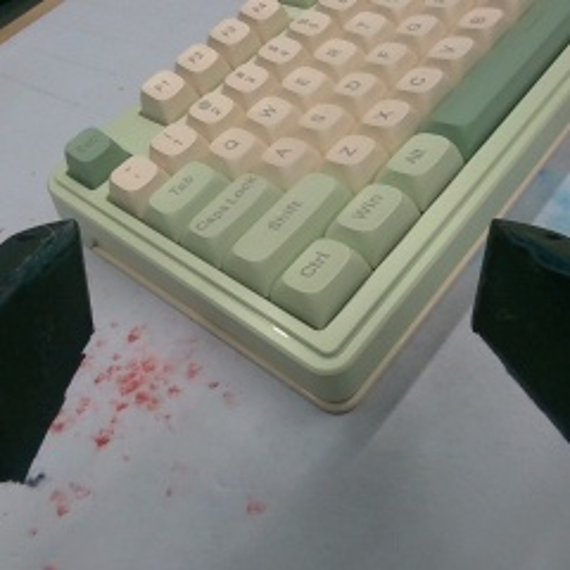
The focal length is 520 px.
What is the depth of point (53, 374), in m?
0.088
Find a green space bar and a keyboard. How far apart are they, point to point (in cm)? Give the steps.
Green space bar: pixel (471, 112), depth ≈ 15.3 cm
Keyboard: pixel (288, 191), depth ≈ 15.4 cm
Offset across the image ≈ 6.0 cm
Depth offset = 15.4 - 15.3 = 0.1 cm
Total distance = √(offset across the image² + depth offset²) = √(6.0² + 0.1²) = 6.0 cm
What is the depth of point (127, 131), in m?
0.200
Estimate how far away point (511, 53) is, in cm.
16.6
